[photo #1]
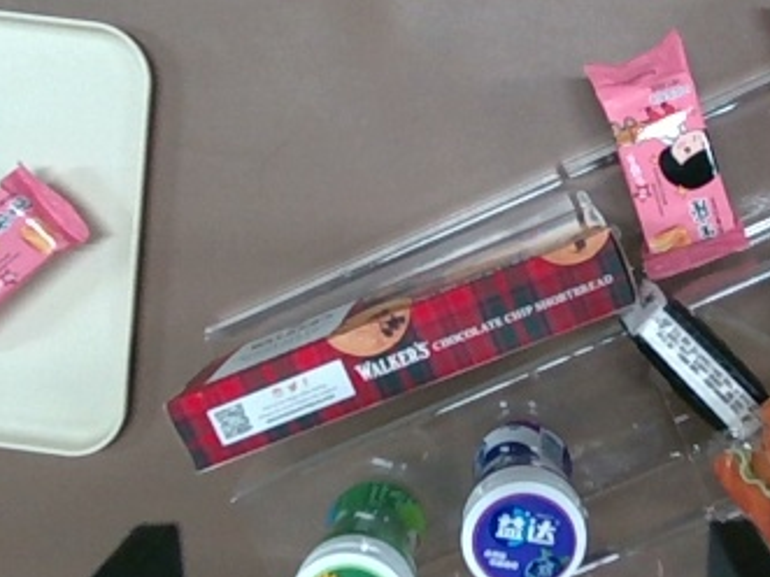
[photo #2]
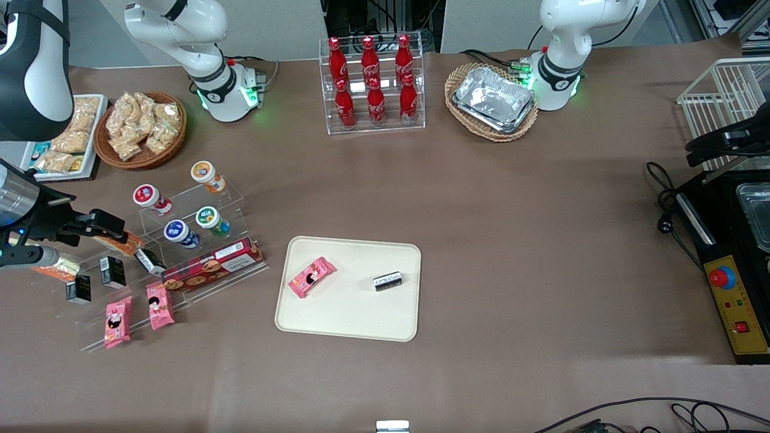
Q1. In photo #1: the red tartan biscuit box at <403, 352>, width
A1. 4.6 cm

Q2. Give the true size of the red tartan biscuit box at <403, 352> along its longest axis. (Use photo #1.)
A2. 23.7 cm

